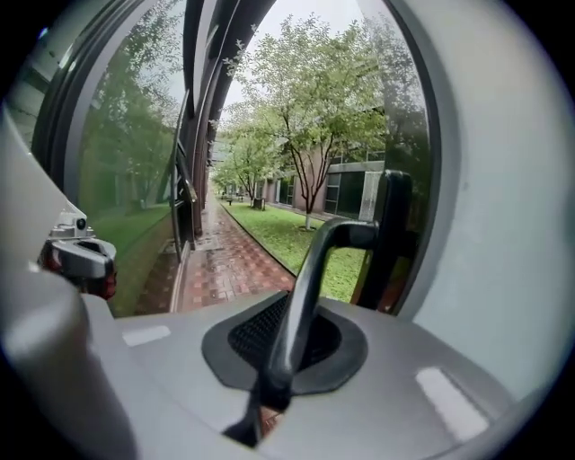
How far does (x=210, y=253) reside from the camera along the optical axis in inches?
97.35

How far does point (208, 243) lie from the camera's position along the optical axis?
2.927 metres

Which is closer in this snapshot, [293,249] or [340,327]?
[340,327]

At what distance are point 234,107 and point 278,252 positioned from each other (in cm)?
430.3

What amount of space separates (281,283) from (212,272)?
111.4 centimetres

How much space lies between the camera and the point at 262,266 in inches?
90.50

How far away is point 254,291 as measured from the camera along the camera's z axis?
1.696m

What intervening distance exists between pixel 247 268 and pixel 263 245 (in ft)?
2.958

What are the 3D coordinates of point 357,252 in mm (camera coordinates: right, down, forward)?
(1563, 592, 2880)

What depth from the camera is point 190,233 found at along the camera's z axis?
235.1 centimetres

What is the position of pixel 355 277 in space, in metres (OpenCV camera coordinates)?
(1.075, 0.811, 1.989)

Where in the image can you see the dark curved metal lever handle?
(311, 261)

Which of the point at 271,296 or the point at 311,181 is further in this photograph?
the point at 311,181

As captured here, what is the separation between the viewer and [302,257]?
2643 mm

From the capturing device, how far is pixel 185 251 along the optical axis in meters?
2.036

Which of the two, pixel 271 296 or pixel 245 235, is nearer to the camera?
pixel 271 296

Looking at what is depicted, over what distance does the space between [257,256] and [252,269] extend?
1.515ft

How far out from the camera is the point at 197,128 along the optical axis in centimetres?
191.2
